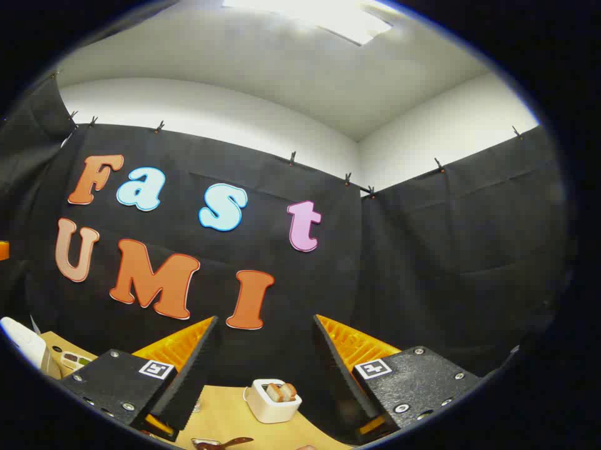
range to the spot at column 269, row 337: 2.4 feet
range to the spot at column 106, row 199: 1.9 feet
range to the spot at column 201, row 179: 2.7 feet
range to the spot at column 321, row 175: 4.0 feet
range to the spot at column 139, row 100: 4.3 feet
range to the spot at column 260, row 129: 6.9 feet
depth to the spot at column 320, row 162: 8.2 feet
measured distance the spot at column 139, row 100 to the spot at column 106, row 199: 6.4 feet
